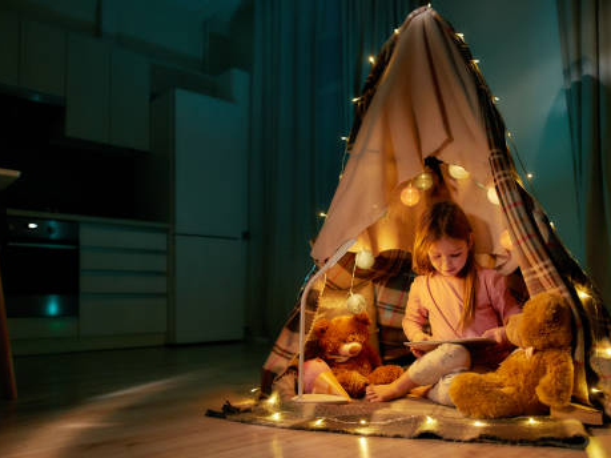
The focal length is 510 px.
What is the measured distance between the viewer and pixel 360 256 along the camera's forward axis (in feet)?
6.50

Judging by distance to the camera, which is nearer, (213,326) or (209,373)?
(209,373)

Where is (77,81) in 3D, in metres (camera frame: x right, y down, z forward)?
(-1.59, -1.03, 3.64)

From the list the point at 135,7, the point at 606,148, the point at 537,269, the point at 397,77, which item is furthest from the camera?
the point at 135,7

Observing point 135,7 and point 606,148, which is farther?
point 135,7

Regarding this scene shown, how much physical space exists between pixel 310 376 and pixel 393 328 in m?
0.56

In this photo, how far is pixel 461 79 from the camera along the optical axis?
66.4 inches

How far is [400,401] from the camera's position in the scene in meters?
1.61

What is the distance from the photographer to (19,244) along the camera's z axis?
3.19 m

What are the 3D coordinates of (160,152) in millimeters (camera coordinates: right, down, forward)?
(-1091, -576, 3903)

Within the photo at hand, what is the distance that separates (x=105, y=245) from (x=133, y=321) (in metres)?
0.55

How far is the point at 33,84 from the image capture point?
3473 mm

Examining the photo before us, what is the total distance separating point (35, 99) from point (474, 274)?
3.21m

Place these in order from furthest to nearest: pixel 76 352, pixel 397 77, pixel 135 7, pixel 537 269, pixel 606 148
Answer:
pixel 135 7, pixel 76 352, pixel 606 148, pixel 397 77, pixel 537 269

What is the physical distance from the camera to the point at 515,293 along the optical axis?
69.3 inches

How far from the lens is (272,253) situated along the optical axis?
3912 millimetres

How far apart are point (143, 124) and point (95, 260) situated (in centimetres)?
113

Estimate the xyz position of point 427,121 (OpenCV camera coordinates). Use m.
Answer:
(0.42, -0.36, 1.74)

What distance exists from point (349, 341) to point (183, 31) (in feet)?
11.9

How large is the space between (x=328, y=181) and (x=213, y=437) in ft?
7.70

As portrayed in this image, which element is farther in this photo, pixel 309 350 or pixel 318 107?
pixel 318 107

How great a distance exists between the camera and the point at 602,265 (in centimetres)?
239

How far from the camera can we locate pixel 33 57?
3479 mm
